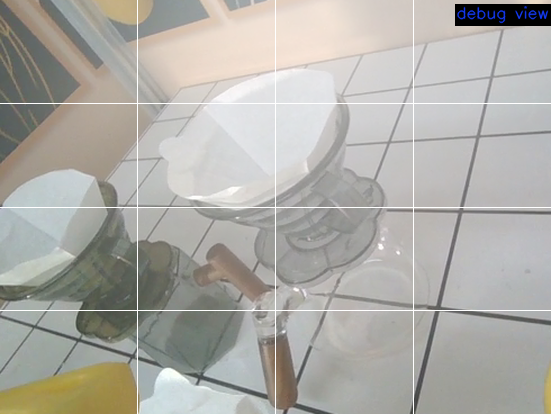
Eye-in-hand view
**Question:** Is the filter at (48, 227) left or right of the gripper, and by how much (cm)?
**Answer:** 18.5 centimetres to the left

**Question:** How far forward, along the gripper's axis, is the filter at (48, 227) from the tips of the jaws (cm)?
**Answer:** 18.5 centimetres

